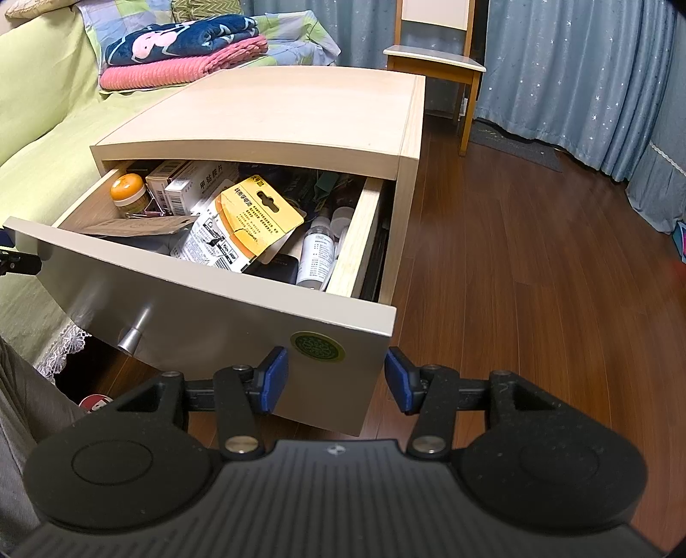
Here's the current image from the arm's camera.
How far is the wooden chair at x=433, y=60 from where the picture was taken, in centimetres? Format: JSON
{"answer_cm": 94.0}

Can you tell if pixel x=203, y=471 is closer to the camera than pixel x=296, y=10? Format: JSON
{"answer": true}

For my depth test, please say which of pixel x=239, y=42 and pixel x=86, y=262 is the farther object. Format: JSON
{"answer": "pixel x=239, y=42"}

What distance separates pixel x=449, y=33 from the camera, in centimetres? Format: JSON
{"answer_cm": 110.1}

How far off is pixel x=546, y=70 from whoever took this picture, in centimetres? Format: JSON
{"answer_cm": 100.8}

From where this photo was taken, how far away is pixel x=318, y=60, in centimetres? Format: JSON
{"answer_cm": 119.6}

What's the length of the vector from pixel x=296, y=10 to pixel x=449, y=33, in centimetres? Format: JSON
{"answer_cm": 73.9}

